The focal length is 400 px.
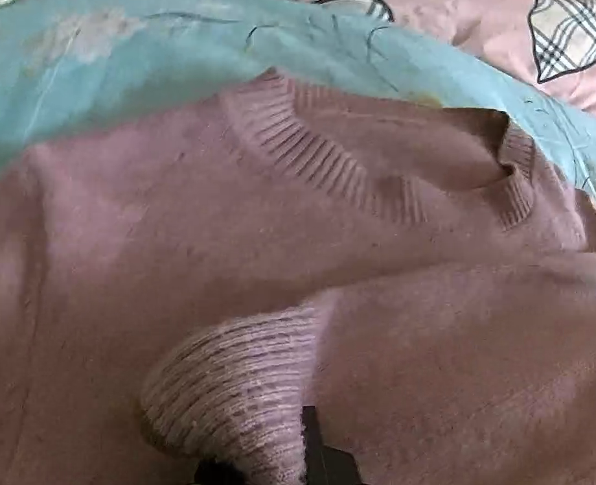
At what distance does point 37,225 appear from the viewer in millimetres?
124

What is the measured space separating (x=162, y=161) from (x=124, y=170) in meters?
0.017

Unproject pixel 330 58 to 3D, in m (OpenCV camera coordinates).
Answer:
(0.024, -0.131, 0.261)

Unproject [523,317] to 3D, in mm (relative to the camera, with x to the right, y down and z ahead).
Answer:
(106, 31, 165)

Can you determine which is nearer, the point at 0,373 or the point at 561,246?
the point at 0,373

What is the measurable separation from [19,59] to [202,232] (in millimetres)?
187

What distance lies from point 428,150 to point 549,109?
0.275 metres

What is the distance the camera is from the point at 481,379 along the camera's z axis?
136 millimetres

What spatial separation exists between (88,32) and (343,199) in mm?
206

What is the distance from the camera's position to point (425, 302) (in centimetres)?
15.3

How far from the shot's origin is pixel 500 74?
1.206 ft

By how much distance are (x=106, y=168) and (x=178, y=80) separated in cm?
8.5

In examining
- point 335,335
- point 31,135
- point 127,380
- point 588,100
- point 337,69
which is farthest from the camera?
point 588,100

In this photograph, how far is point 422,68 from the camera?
0.958ft

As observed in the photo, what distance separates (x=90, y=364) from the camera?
0.105 meters

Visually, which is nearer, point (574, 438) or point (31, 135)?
point (574, 438)

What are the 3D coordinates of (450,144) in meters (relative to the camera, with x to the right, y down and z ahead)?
(0.092, -0.062, 0.227)

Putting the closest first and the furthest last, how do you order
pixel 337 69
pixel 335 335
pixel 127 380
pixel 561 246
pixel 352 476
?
pixel 352 476 < pixel 127 380 < pixel 335 335 < pixel 561 246 < pixel 337 69

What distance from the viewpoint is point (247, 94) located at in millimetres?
193

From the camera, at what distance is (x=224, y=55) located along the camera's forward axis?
0.760 feet

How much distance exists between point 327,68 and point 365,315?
18.0cm

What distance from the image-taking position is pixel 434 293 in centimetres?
15.7

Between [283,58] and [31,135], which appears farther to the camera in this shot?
[283,58]
